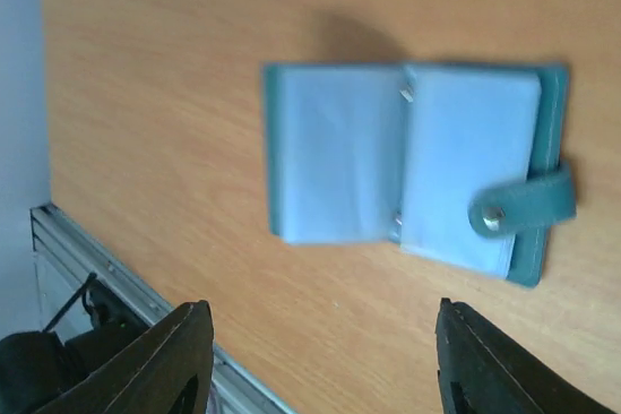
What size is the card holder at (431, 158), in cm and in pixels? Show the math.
Real size ≈ 14.7 cm
Opposite edges: (268, 174), (569, 174)
Size in pixels = 569 − 268 = 301 px
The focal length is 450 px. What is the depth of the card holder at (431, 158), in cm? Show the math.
Depth = focal length × real size ÷ size in pixels = 450 × 14.7 ÷ 301 = 22.0 cm
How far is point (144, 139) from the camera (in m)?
0.430
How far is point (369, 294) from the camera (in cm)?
28.1
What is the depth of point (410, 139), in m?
0.232
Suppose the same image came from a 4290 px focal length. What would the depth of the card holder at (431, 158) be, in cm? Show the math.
Depth = focal length × real size ÷ size in pixels = 4290 × 14.7 ÷ 301 = 209.5 cm
